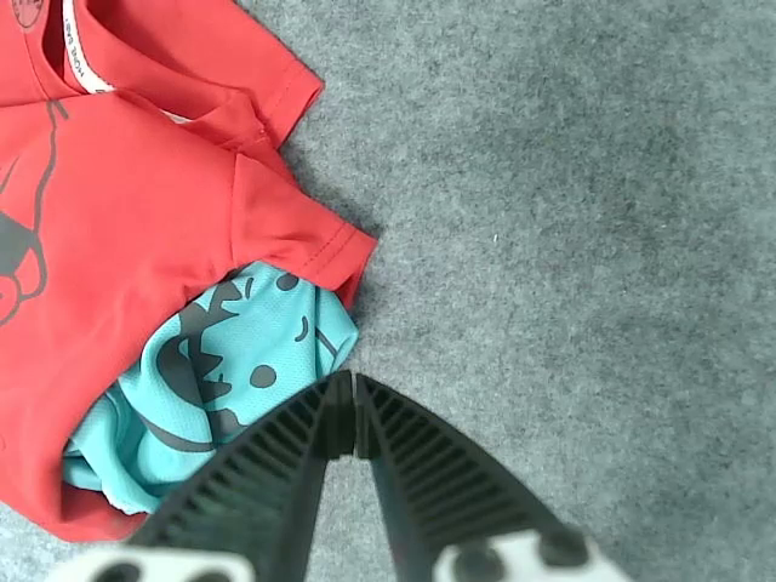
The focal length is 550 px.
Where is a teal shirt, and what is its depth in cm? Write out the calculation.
Location: (230, 376)
Opposite edges: (72, 484), (323, 289)
Apparent size = sqrt((323 - 72)^2 + (484 - 289)^2) = 318 px
Physical size: about 12.4 cm
Depth = focal length * physical size / apparent size = 550 * 12.4 / 318 = 21.4 cm
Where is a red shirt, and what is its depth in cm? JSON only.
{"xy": [120, 243], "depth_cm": 21.2}
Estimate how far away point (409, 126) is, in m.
0.244
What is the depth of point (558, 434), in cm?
25.6
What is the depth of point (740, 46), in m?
0.229
